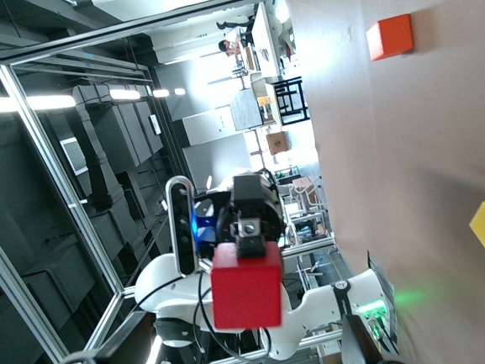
Input: Estimate how much forward motion is left before the fingertips come level with the red block at <260, 310>. [centimeters]
Output: 15.7 centimeters or so.
Input: For the red block at <260, 310>, what's the left/right correction for the gripper, in centimeters?
Output: Around 0.2 centimeters to the right.
